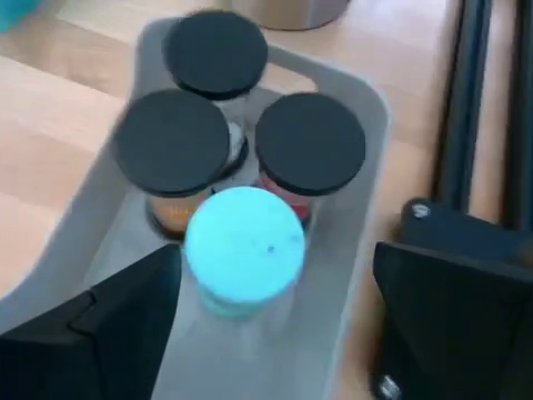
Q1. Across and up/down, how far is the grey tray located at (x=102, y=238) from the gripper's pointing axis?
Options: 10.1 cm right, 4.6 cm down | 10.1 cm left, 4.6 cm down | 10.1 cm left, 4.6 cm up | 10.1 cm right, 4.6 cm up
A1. 10.1 cm left, 4.6 cm down

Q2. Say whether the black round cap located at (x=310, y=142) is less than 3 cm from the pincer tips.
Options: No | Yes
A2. No

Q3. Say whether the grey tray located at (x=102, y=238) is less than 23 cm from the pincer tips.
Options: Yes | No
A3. Yes

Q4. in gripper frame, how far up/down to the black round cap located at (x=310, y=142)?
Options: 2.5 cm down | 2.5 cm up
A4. 2.5 cm up

